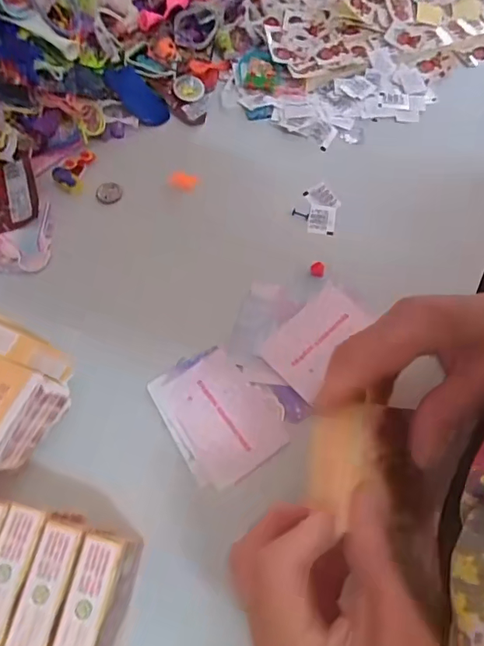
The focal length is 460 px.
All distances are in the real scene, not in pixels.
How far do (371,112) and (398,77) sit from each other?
0.058m

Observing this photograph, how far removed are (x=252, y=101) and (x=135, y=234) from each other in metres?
0.194

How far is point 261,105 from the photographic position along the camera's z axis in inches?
18.37

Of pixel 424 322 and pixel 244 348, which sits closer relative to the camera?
pixel 424 322

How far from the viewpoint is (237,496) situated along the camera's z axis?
310mm

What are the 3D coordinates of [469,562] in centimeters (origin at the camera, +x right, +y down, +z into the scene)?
(10.6, 11.1, 21.2)

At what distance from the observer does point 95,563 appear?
0.236 m

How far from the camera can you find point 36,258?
15.74 inches

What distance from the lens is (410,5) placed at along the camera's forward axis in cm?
51.5

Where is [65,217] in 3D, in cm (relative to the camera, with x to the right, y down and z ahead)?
(-16.1, -9.6, 41.7)

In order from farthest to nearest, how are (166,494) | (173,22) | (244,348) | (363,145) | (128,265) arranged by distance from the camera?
1. (173,22)
2. (363,145)
3. (128,265)
4. (244,348)
5. (166,494)

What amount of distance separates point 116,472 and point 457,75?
0.526 metres

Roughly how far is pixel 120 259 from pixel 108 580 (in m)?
0.252

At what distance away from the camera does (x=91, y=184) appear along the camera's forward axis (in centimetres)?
43.0

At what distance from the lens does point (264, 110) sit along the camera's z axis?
0.467 meters

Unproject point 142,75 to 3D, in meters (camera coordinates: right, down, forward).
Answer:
(-0.102, -0.255, 0.469)

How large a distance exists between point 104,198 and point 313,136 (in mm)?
210

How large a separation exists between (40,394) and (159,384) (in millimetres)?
83

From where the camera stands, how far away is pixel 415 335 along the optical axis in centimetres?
23.0

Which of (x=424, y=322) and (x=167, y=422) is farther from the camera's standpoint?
(x=167, y=422)

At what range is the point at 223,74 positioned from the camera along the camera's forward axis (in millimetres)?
489

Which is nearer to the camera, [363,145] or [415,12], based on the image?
[363,145]

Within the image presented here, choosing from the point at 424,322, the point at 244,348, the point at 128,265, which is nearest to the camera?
the point at 424,322
